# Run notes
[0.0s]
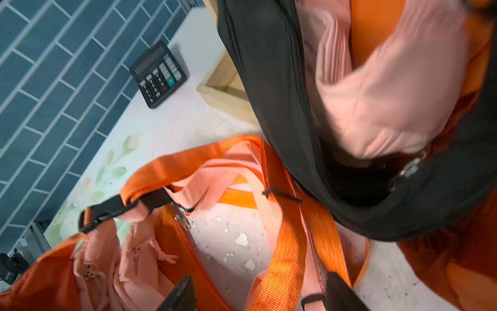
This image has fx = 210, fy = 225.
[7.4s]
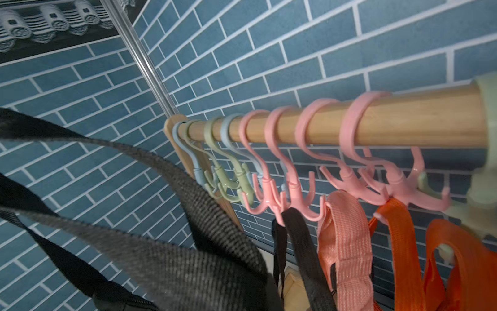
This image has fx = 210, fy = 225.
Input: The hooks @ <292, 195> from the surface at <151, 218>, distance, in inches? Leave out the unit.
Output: 25.3
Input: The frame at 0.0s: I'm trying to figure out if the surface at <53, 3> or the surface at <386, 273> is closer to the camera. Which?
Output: surface at <386, 273>
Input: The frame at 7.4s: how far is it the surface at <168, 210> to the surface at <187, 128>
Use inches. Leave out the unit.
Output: 20.5
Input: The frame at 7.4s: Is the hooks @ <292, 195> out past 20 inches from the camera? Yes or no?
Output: No
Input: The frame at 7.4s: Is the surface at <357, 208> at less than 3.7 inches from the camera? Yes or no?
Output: No
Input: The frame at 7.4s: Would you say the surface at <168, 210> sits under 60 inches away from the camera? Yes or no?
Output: Yes
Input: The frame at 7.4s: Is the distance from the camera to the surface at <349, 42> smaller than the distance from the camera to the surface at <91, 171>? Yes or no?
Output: Yes
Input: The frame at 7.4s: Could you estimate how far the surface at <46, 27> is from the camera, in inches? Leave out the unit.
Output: 21.4
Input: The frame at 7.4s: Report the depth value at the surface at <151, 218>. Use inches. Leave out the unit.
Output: 28.1
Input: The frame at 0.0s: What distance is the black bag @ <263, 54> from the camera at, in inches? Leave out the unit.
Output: 8.0
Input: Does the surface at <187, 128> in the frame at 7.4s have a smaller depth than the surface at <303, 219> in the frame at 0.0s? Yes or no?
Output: No
